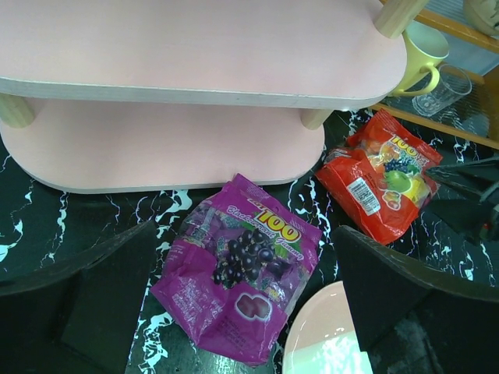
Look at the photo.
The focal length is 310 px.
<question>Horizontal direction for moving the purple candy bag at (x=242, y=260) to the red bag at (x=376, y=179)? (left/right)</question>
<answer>right</answer>
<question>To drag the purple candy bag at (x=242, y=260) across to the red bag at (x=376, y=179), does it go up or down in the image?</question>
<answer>up</answer>
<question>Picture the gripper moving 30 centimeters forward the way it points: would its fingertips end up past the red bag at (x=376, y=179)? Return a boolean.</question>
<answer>True</answer>
